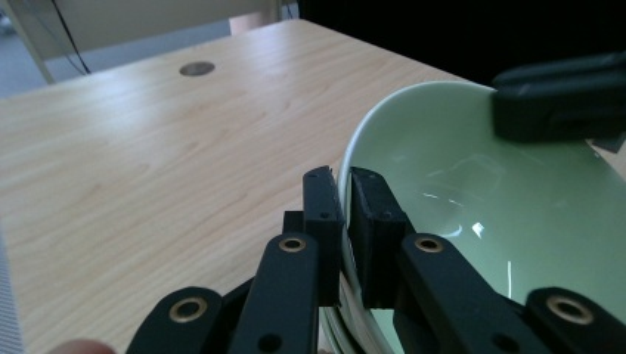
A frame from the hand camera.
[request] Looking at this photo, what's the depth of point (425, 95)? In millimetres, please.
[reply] 118
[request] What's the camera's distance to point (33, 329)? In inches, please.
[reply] 7.4
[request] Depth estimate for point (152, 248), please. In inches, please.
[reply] 9.0
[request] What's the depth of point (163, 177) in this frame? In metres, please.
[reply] 0.283
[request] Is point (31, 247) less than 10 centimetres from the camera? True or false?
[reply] false
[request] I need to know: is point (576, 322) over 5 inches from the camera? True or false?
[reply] false
